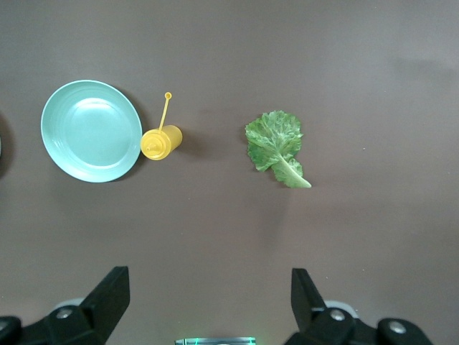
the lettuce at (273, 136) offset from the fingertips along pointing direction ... 399 millimeters
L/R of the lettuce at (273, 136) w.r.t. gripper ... right
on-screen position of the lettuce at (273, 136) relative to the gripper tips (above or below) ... above
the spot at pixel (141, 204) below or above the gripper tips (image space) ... above
